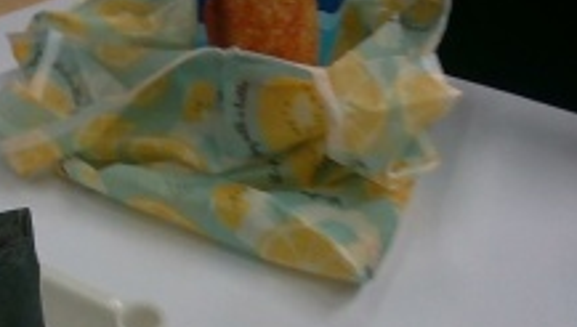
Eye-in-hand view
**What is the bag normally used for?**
holding or carrying things

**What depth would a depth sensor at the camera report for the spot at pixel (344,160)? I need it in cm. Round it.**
27

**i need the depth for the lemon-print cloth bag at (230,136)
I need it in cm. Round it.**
28

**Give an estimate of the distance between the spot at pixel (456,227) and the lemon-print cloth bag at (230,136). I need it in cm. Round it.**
14

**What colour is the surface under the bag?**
white

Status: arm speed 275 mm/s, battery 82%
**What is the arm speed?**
275 mm/s

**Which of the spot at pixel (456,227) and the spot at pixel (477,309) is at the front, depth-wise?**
spot at pixel (477,309)

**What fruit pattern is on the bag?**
yellow lemons

